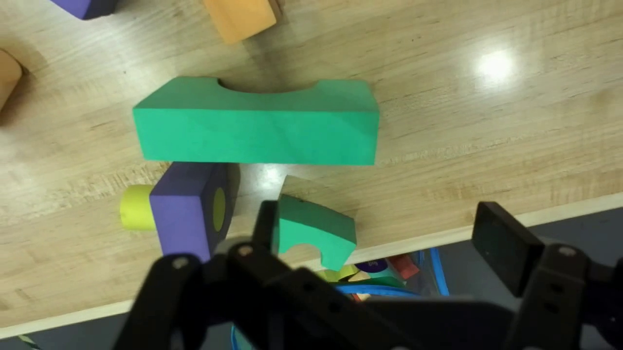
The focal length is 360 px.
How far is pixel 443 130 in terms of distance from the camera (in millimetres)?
304

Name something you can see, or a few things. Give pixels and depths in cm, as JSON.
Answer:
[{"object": "larger green arch block", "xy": [258, 136], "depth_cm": 22.6}, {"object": "yellow cylinder", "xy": [138, 207], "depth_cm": 28.3}, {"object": "purple block", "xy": [185, 214], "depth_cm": 25.8}, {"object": "small green block", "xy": [316, 226], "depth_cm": 32.5}]

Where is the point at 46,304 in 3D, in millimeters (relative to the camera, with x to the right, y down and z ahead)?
(-327, 158, 440)

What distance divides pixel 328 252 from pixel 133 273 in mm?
234

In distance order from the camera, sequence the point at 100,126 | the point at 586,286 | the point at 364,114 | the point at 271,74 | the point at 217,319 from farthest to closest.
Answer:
the point at 100,126 → the point at 271,74 → the point at 364,114 → the point at 217,319 → the point at 586,286

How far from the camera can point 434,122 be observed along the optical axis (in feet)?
0.987

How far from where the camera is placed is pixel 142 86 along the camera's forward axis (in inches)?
11.54

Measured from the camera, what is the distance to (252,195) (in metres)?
0.347

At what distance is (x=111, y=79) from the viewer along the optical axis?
0.956 feet

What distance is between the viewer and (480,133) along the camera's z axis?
0.305 meters

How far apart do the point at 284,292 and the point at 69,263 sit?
41.9cm

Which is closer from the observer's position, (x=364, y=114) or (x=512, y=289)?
(x=512, y=289)

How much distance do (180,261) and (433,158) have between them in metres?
0.264

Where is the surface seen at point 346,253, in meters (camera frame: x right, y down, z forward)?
(0.032, 0.073, 0.338)

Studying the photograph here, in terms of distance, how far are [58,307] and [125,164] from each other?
0.252 meters

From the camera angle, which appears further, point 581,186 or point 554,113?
point 581,186

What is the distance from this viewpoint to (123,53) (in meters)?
0.280

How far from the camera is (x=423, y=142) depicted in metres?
0.312
